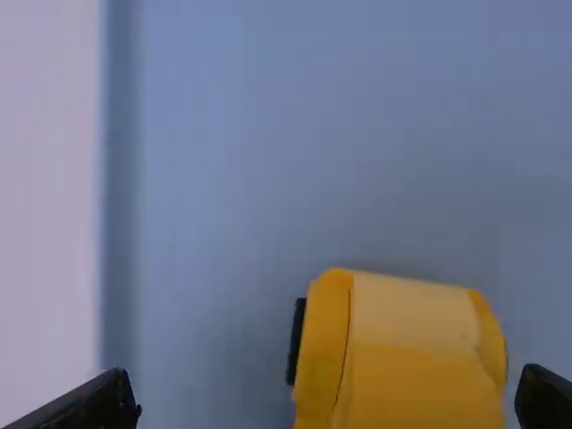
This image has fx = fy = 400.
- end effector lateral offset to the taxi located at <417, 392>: Right 0.019 m.
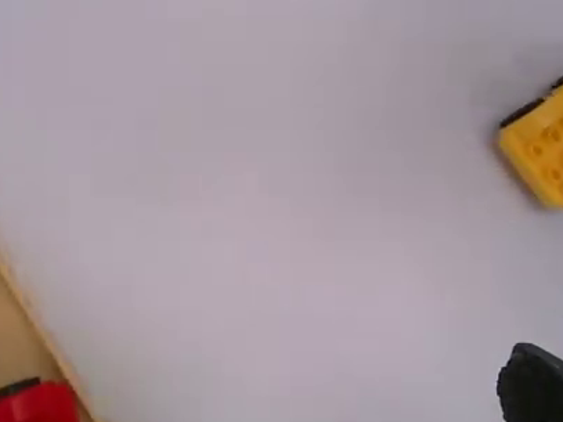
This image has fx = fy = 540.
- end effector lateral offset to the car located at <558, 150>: Right 0.182 m.
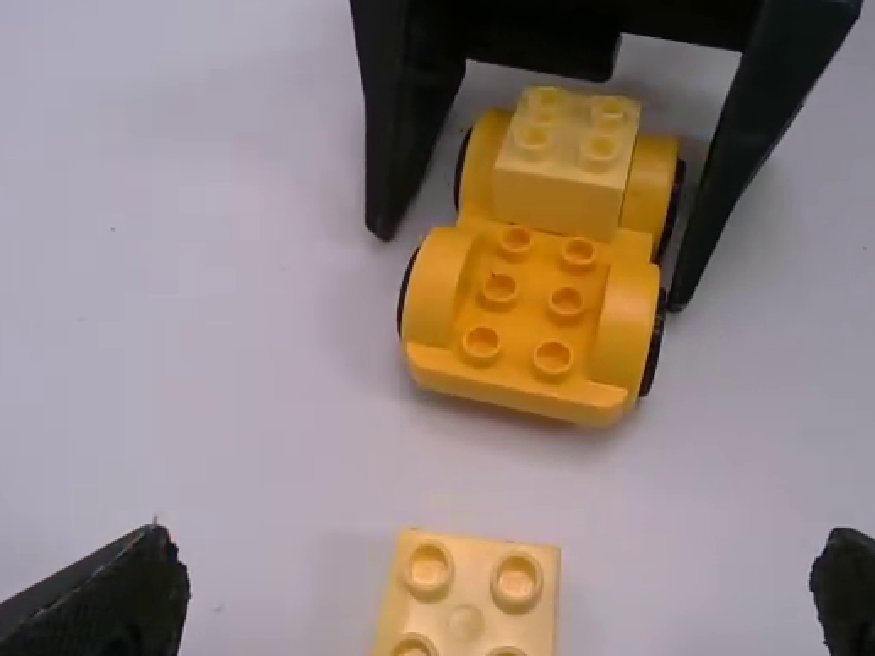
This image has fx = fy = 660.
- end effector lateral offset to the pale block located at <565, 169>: Right 0.017 m.
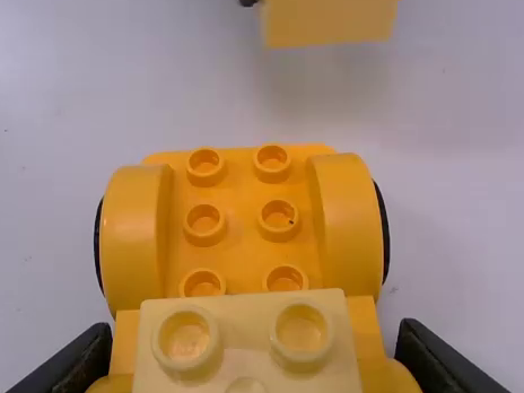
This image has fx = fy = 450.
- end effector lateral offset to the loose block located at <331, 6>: Right 0.017 m.
